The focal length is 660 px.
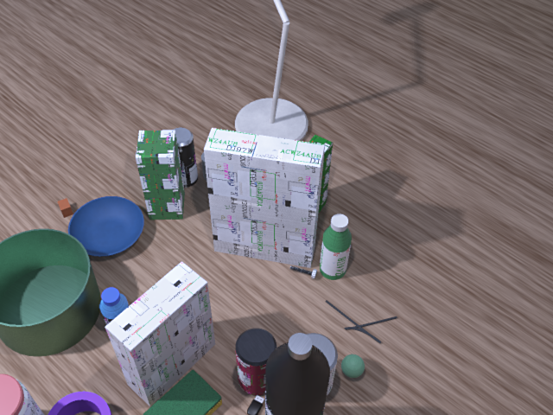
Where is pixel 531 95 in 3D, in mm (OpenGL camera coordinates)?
(614, 269, -1594)

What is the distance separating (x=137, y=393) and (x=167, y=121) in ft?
2.189

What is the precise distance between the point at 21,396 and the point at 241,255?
1.609 feet

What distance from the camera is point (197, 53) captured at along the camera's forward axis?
168.3 centimetres

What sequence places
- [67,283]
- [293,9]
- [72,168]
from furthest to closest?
1. [293,9]
2. [72,168]
3. [67,283]

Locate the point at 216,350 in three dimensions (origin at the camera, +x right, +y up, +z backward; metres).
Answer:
(-0.107, -0.254, -1.161)

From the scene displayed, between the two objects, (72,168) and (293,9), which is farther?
(293,9)

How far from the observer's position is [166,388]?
1105 mm

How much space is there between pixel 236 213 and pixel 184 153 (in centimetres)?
20.7

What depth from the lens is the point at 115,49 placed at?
168.9 cm

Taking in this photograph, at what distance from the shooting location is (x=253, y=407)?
3.573 feet

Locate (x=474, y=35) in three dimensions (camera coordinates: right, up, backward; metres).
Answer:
(0.522, 0.452, -1.739)

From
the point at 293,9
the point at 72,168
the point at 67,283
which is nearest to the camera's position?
the point at 67,283

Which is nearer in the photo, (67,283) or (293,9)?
(67,283)

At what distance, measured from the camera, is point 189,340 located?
3.518 ft

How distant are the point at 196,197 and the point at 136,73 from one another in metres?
0.439

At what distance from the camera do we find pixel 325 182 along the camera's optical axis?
1.305 m

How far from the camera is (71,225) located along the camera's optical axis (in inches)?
50.91

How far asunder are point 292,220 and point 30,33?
39.73 inches

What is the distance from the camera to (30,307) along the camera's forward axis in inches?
47.46

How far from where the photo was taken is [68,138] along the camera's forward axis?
1485mm

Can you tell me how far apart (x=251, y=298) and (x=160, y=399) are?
25.5 cm
